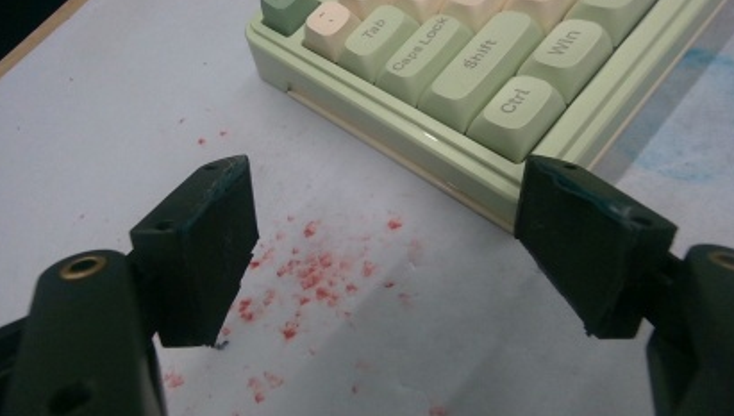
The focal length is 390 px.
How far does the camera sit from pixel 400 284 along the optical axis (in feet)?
0.407

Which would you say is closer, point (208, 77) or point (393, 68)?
point (393, 68)

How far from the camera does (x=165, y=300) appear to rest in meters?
0.075

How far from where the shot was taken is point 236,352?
13.2 cm

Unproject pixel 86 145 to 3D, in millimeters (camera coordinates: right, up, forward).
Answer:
(-158, 35, 217)

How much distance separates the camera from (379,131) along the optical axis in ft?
0.444

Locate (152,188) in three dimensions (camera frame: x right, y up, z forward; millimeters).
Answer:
(-102, 9, 183)

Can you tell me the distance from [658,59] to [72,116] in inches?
11.55

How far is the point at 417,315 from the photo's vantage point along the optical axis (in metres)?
0.118

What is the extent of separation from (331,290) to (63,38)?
1.028 ft

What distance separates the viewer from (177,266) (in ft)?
0.237

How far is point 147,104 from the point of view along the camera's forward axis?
216 millimetres

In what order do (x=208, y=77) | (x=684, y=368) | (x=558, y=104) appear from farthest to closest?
(x=208, y=77) → (x=558, y=104) → (x=684, y=368)

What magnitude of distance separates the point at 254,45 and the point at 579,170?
134 mm

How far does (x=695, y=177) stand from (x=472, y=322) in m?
0.076

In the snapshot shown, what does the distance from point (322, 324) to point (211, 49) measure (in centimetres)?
17.5

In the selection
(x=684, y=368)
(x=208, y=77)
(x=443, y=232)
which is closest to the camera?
(x=684, y=368)

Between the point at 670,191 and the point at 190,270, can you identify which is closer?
the point at 190,270

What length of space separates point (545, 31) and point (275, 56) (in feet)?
0.320

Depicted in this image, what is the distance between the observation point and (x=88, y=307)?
0.061 metres

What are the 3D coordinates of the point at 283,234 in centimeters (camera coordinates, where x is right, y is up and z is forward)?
(-3.2, -1.0, 14.7)

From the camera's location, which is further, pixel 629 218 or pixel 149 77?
pixel 149 77

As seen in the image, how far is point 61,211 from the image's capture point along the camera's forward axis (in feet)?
0.648
